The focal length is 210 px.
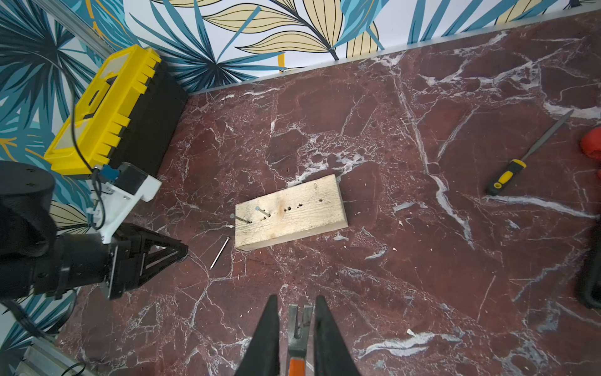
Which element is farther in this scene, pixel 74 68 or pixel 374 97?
pixel 74 68

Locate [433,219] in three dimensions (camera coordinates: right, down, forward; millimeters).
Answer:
(212, 49, 324)

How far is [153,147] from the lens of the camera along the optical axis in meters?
0.595

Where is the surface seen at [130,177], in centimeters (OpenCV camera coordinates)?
(-21.3, -0.9, 27.3)

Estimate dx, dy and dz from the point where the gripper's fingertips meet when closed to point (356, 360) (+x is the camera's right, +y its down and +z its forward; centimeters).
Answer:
(8.4, 17.5, 19.5)

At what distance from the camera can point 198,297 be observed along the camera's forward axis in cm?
41.4

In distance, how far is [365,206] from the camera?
1.207 feet

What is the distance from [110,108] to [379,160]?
621mm

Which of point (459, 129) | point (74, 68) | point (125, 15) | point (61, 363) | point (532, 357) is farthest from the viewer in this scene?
point (74, 68)

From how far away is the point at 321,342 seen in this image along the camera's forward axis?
0.215 feet

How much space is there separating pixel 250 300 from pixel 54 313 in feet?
1.994

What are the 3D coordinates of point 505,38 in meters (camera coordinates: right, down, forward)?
(0.395, -0.256, 0.394)

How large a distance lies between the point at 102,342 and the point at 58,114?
550 mm

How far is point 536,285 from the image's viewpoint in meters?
0.258

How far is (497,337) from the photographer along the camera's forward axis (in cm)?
25.3

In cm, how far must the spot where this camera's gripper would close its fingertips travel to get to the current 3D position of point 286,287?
29.1

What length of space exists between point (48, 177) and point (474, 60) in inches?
25.62

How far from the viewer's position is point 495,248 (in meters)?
0.284

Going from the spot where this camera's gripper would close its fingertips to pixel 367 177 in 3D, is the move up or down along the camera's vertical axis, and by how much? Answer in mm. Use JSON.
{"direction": "up", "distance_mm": 63}

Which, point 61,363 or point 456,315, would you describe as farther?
point 61,363

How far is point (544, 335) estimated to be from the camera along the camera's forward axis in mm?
241

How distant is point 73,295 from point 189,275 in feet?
1.483

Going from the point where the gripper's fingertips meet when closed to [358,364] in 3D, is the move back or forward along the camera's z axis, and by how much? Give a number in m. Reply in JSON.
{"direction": "forward", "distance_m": 0.193}

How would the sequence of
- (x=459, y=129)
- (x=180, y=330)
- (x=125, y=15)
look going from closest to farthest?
(x=459, y=129)
(x=180, y=330)
(x=125, y=15)

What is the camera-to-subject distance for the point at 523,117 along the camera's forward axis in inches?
13.10

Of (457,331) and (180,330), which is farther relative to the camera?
(180,330)

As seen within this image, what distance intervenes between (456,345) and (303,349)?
11.46 inches
